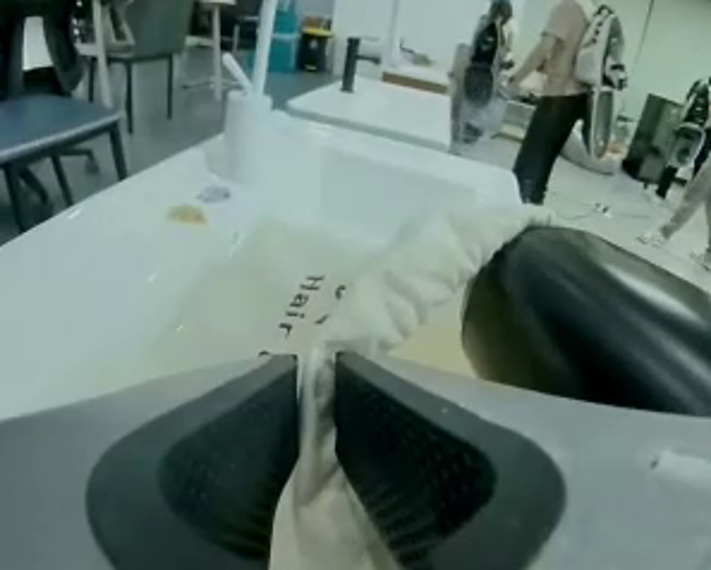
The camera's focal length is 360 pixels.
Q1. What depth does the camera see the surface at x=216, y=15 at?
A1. Estimated at 184.1 centimeters.

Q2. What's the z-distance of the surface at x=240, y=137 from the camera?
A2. About 39.9 centimeters.

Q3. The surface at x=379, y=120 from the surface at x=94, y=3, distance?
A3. It comes to 155.6 centimeters.

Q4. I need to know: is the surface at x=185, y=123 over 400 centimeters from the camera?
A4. no

